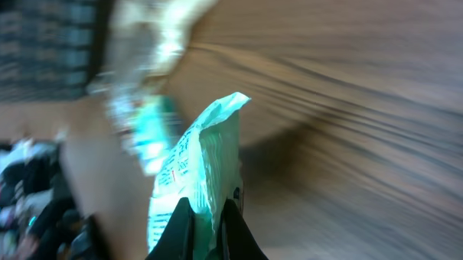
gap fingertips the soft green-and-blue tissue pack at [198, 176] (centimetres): 1.9
